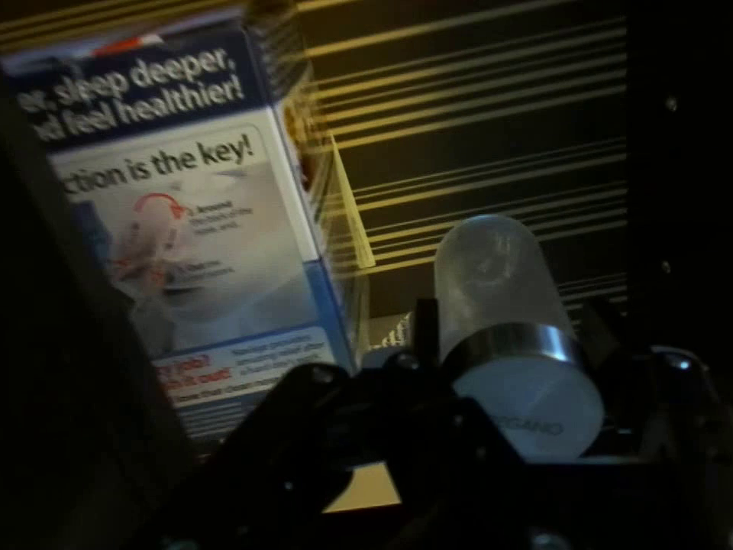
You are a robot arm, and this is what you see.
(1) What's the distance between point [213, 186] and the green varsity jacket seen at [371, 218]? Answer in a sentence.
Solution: I don't see a green varsity jacket.
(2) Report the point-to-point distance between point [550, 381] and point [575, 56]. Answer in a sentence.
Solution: A string stretched from point [550, 381] to point [575, 56] would measure 259 mm.
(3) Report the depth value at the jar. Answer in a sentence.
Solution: The jar has a depth from the camera of 160 mm.
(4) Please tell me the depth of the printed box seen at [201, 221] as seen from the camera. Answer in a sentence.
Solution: The scene depth at the printed box seen at [201, 221] is 229 mm.
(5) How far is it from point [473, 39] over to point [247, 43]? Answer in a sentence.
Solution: The distance separating point [473, 39] and point [247, 43] is roughly 168 mm.
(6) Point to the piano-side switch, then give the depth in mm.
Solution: The camera can't see the piano-side switch from here.
